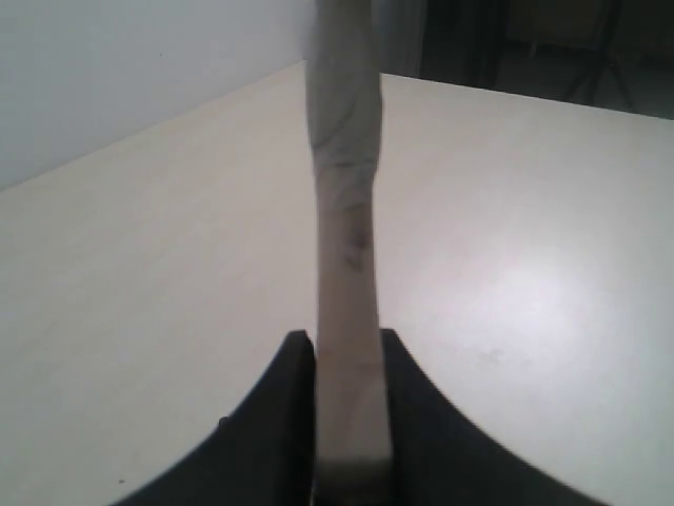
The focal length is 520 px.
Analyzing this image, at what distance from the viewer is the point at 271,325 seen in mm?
344

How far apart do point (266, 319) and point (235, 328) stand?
0.071ft

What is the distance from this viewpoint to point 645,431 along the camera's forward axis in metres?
0.289

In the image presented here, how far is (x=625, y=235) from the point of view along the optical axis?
0.458 metres

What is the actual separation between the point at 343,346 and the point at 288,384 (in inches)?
0.49

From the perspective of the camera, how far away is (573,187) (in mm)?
533

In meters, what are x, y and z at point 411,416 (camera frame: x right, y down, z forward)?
(0.012, 0.029, 0.079)

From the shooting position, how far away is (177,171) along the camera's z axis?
52.3cm

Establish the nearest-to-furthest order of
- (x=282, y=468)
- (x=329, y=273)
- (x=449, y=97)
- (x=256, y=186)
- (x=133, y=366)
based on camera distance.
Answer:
(x=282, y=468) < (x=329, y=273) < (x=133, y=366) < (x=256, y=186) < (x=449, y=97)

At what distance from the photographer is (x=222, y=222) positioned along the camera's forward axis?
1.466ft

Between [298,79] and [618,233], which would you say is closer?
[618,233]

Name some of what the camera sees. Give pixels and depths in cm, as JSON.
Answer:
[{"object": "pale handle", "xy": [347, 265], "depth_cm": 9.6}]

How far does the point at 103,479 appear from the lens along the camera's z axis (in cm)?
25.2

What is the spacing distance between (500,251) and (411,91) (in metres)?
0.416

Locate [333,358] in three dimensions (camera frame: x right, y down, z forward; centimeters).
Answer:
(0.0, 2.2, 8.6)

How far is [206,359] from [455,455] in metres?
0.271

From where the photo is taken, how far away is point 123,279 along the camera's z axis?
1.236 ft
